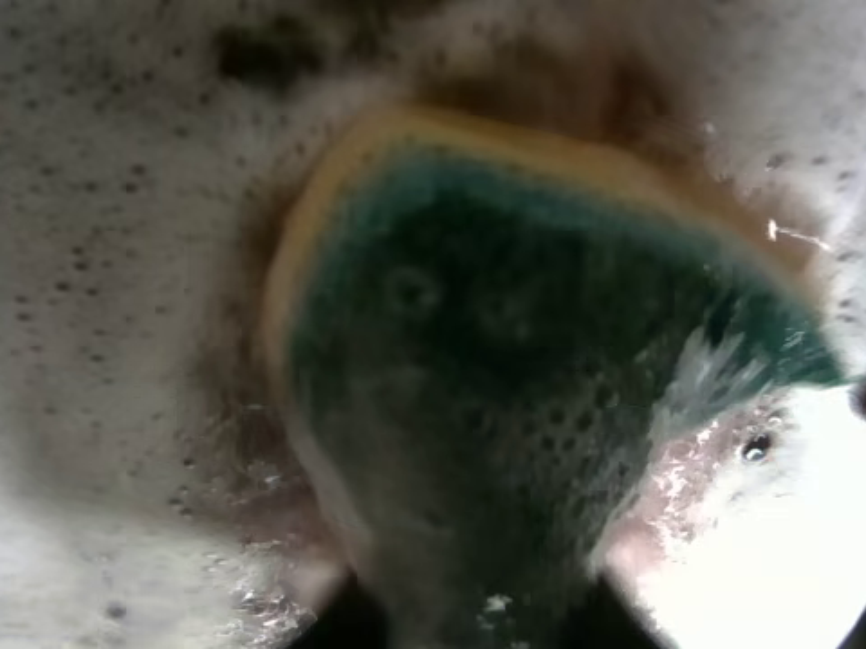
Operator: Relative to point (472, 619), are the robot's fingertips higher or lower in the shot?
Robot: Higher.
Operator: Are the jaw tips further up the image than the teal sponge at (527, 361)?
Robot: No.
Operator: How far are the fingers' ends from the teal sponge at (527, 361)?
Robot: 0.045 m.
